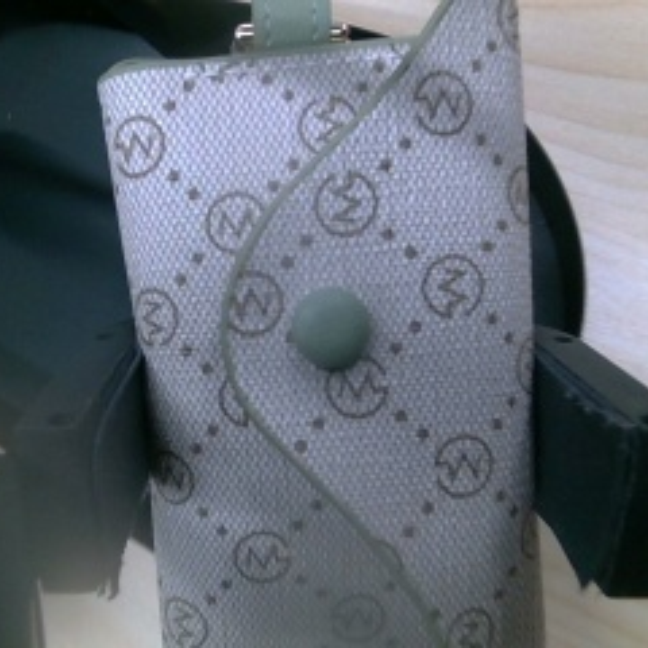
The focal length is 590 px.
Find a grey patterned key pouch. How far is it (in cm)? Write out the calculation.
Position in the image: (317, 160)
Endpoints: (139, 335), (530, 317)
Apparent size = sqrt((530 - 139)^2 + (335 - 317)^2) = 391 px
Physical size: about 5.2 cm
Distance = focal length * physical size / apparent size = 590 * 5.2 / 391 = 7.8 cm
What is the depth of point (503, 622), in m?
0.081
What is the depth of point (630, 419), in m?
0.066
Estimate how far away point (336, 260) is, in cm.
7.3
